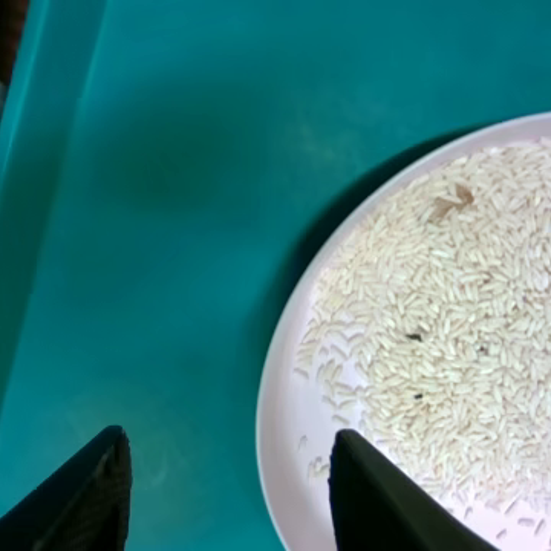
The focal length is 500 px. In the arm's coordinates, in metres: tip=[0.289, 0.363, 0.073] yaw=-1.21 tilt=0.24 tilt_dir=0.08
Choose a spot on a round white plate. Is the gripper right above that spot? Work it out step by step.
Round white plate: pixel (296, 427)
Going straight down, the gripper lands at: (214, 333)
Error right in the image ≈ 0.028 m
Error up in the image ≈ -0.032 m
Image right, in the arm's axes = (cos(yaw), sin(yaw)) = (cos(-1.21), sin(-1.21)) = (0.353, -0.936)
Image up, in the arm's axes = (-sin(yaw), cos(yaw)) = (0.936, 0.353)
Move = error right · image right + error up · image up = 0.028 · (0.353, -0.936) + (-0.032) · (0.936, 0.353) = (-0.020, -0.038) m
Goal = tip + move = (0.289, 0.363) + (-0.020, -0.038) = (0.269, 0.325) m
Length of the move = √((-0.020)² + (-0.038)²) = 0.043 m
Lined up (within 0.02 m)? 0.043 ≥ 0.02, so no
